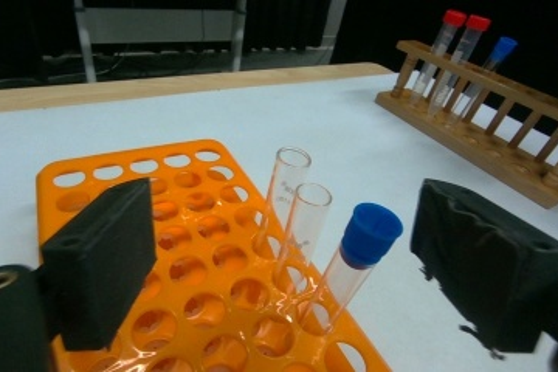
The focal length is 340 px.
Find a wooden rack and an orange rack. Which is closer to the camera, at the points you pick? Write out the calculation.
Wooden rack: pixel (538, 179), depth ≈ 34.7 cm
Orange rack: pixel (210, 321), depth ≈ 14.9 cm
Compare the depths: 14.9 < 34.7
Closer to the camera: orange rack
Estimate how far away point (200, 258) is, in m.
0.171
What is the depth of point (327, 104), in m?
0.450
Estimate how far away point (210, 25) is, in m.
1.730
